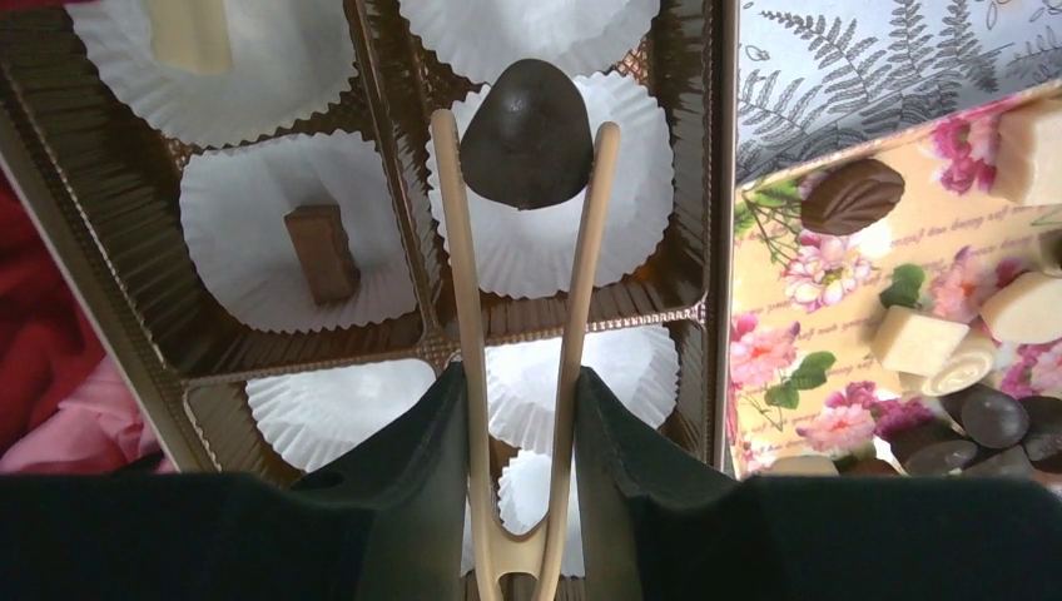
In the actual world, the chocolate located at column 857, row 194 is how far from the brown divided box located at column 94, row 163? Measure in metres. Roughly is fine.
0.26
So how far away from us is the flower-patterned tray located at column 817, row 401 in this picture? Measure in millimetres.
260
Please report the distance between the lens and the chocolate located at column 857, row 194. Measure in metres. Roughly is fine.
0.20
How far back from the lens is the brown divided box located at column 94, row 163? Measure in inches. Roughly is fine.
7
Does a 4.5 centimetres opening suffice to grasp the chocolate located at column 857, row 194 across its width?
Yes.
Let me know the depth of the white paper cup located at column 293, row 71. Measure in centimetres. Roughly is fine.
18
